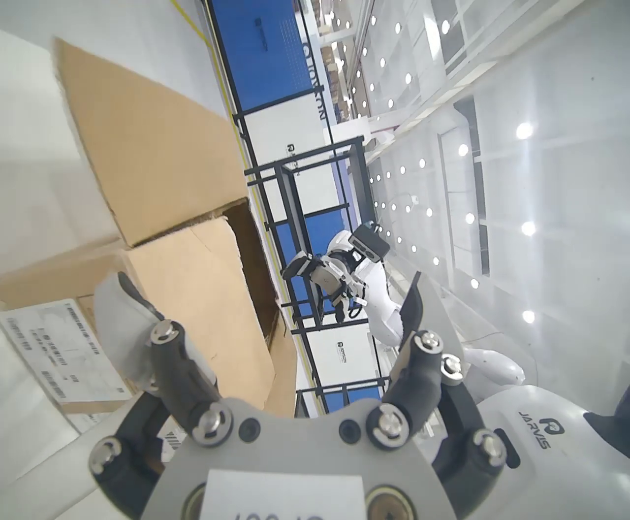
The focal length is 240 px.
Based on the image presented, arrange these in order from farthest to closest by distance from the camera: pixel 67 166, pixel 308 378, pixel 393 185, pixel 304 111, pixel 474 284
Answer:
pixel 393 185 → pixel 474 284 → pixel 308 378 → pixel 304 111 → pixel 67 166

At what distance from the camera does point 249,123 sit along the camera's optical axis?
2913mm

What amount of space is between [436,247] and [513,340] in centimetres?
234.0

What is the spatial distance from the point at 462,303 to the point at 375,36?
5945mm

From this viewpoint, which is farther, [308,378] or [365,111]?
[365,111]

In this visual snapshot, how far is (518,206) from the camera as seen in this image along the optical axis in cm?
368.0

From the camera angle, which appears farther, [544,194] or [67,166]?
[544,194]

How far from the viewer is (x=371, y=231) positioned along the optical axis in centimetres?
40.2

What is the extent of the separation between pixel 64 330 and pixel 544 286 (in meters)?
5.346

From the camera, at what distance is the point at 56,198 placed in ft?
0.812

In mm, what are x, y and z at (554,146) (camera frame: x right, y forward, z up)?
(3602, 3031, 1674)

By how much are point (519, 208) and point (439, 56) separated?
289.5 centimetres

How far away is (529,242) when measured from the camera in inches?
143.46

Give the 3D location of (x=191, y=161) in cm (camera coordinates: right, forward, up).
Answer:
(-11.3, 24.0, 10.6)

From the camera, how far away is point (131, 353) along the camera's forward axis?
80 millimetres

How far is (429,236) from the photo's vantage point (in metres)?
5.569

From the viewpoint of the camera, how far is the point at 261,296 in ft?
1.585
